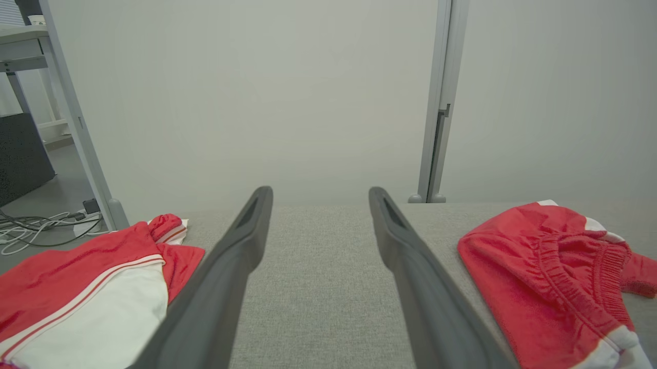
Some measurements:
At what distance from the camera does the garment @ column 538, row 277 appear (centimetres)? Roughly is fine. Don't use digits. Twenty-two centimetres.
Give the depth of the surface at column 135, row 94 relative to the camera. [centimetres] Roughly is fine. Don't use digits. Sixty-six centimetres.
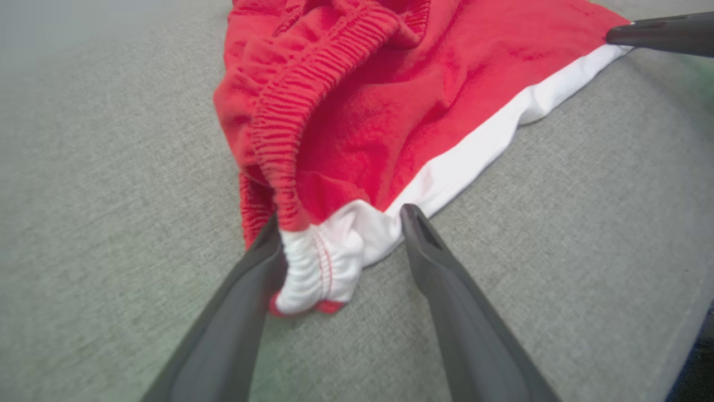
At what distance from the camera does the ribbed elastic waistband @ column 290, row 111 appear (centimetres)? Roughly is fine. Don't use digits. Eight centimetres.
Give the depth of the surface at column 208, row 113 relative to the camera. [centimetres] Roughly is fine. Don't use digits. Fourteen centimetres.
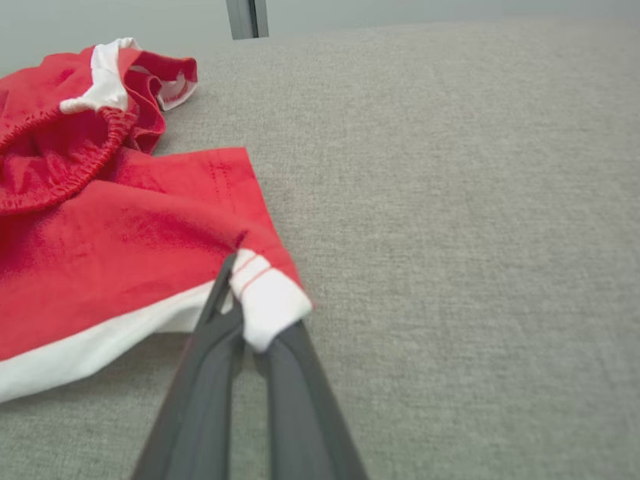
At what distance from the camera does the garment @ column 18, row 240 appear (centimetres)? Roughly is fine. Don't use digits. Fourteen centimetres.
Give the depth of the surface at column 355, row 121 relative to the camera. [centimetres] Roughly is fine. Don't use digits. Twenty-three centimetres.
